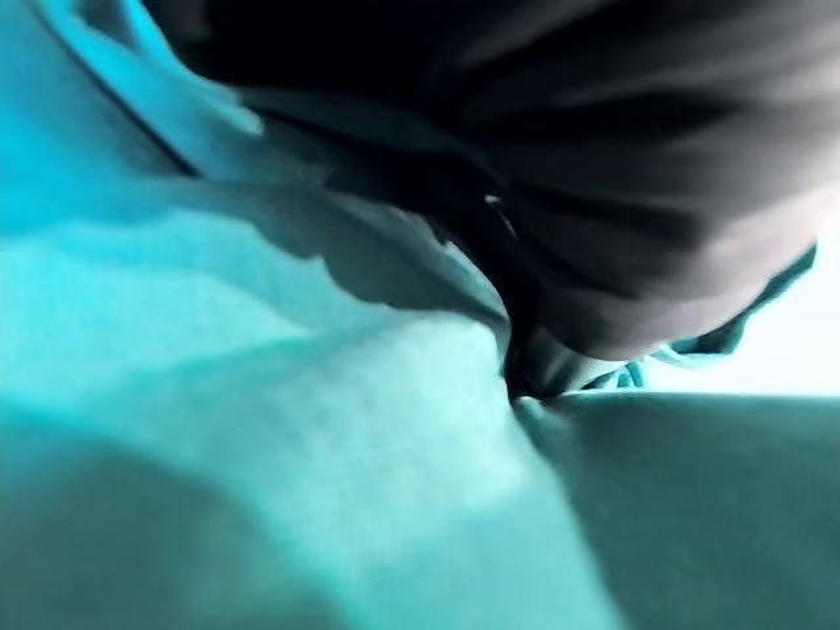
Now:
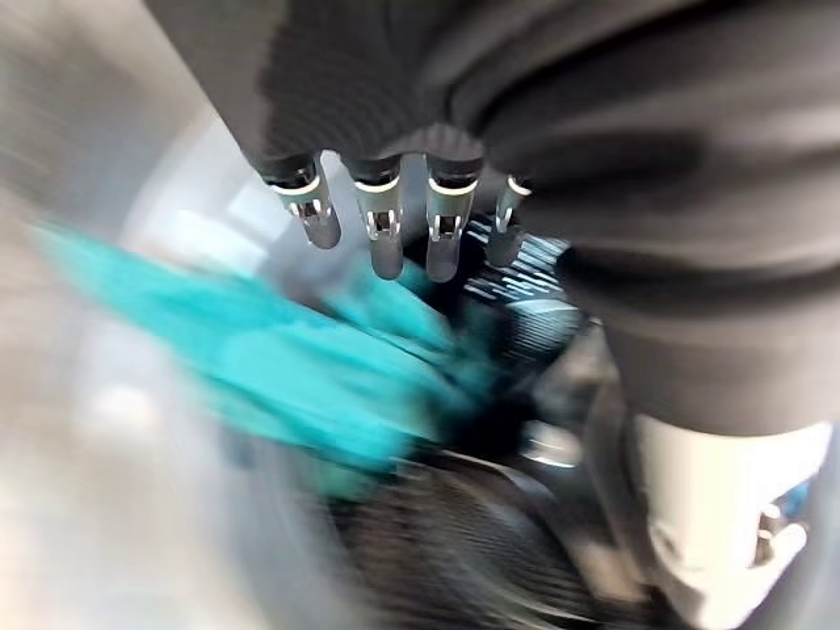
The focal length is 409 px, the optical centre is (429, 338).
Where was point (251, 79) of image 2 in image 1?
moved
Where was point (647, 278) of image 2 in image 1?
on the gripper
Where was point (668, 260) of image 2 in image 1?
on the gripper
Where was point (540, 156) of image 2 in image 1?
on the gripper
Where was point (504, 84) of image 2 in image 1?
on the gripper
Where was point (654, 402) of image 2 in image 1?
on the gripper
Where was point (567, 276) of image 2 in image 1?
on the gripper
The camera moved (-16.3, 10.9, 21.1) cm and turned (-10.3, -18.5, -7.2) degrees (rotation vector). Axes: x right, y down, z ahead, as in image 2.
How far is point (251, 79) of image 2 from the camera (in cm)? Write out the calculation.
In image 1: it moved, so can't triangulate
Depth by eye ≈ 6.8 cm
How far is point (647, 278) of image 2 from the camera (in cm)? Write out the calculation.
In image 1: it moves with the camera, so can't triangulate
Depth by eye ≈ 6.0 cm
